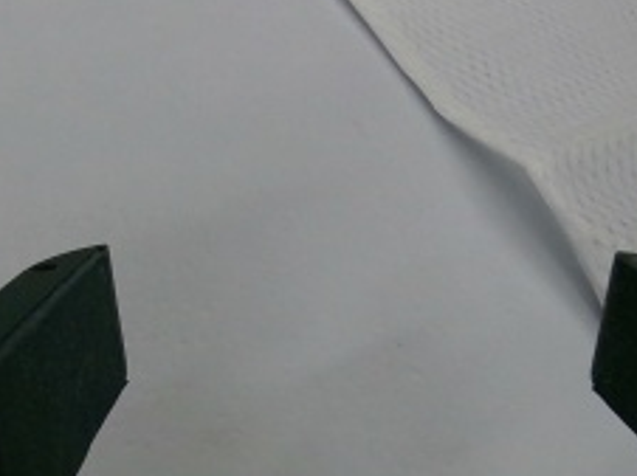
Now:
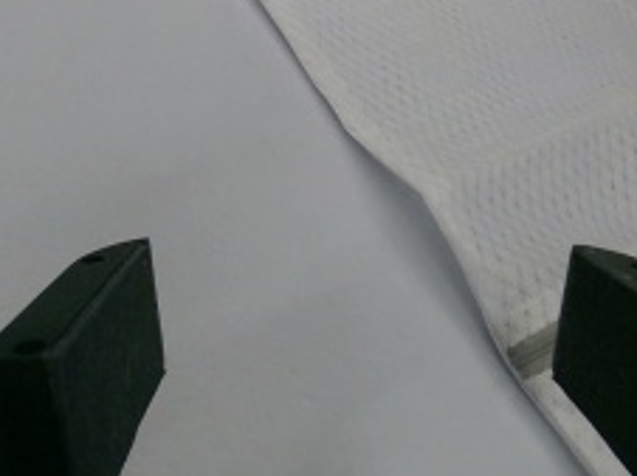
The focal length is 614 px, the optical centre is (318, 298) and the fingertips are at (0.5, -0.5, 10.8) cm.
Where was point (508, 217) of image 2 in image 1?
[614, 191]
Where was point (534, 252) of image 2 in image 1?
out of view
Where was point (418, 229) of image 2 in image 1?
[521, 204]
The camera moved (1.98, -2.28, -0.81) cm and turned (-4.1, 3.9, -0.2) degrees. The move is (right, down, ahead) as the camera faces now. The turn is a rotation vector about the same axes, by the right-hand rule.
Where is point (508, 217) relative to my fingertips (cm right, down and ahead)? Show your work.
Same point in image 1: (614, 191)
Lens distortion: small
Without the rotation = (614, 191) rotated by (4.1, -3.9, 0.2) degrees = (568, 150)
Shift in y = 150 - 217 = -67 px
Pixels from centre = 150 - 298 = -148 px
Depth = (focal length · move down - pixels from centre · move ahead) / shift = (614 · (-2.28) - (-148) · (-0.81)) / (-67) = (-1399.92 - 119.88) / (-67) = -1519.8 / (-67) = 22.7 cm
Right of the camera = (x - centre x) · depth / focal length = (508 - 318) · 22.7 / 614 = 7.0 cm
Down from the camera = (y - centre y) · depth / focal length = (217 - 298) · 22.7 / 614 = -3.0 cm
Offset = (right, down, depth) - fingertips = (7.0, -3.0, 22.7) - (0.5, -0.5, 10.8) = (6.5, -2.5, 11.9) cm
Between the fingers? no
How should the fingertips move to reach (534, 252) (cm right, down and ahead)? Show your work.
Same point in image 1: out of view, so can't triangulate
Depth ≈ 22.9 cm
Right of the camera = (x - centre x) · depth / focal length = (534 - 318) · 22.9 / 614 = 8.1 cm
Down from the camera = (y - centre y) · depth / focal length = (252 - 298) · 22.9 / 614 = -1.7 cm
Offset = (right, down, depth) - fingertips = (8.1, -1.7, 22.9) - (0.5, -0.5, 10.8) = (7.6, -1.2, 12.1) cm
Between the fingers? no
